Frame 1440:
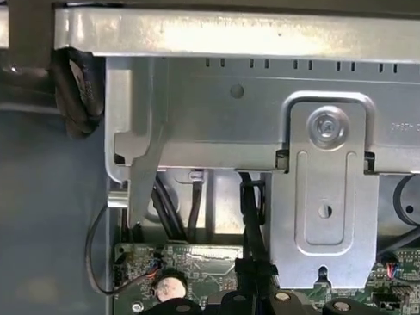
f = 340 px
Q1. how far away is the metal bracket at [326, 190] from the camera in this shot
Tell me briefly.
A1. 149 mm, roughly.

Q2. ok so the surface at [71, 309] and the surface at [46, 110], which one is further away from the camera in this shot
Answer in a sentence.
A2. It would be the surface at [71, 309].

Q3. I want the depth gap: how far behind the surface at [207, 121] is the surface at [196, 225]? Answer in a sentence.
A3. It's 105 mm deeper.

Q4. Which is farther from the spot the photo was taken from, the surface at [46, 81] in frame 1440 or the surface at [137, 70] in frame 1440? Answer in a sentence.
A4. The farther one is the surface at [46, 81] in frame 1440.

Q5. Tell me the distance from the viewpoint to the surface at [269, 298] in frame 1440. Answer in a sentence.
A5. Its depth is about 114 mm.

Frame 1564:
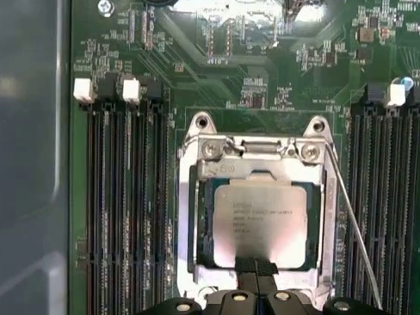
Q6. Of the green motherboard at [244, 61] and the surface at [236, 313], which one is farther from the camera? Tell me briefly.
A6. The green motherboard at [244, 61].

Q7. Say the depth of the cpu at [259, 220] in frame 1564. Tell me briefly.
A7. 160 mm.

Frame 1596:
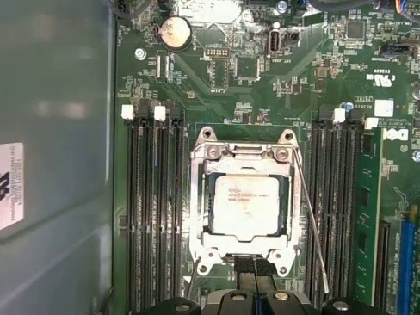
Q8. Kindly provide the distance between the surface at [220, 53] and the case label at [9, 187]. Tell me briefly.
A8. Estimated: 153 mm.

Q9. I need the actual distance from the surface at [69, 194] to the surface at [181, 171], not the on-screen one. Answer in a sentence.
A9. They're about 78 mm apart.

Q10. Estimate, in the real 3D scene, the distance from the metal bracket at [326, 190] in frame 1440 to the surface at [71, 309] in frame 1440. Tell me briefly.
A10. Roughly 147 mm in a straight line.

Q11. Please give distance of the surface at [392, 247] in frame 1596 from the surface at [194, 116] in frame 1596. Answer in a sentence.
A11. It comes to 171 mm.

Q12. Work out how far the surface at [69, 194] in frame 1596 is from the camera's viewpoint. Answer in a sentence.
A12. It's roughly 181 mm from the lens.

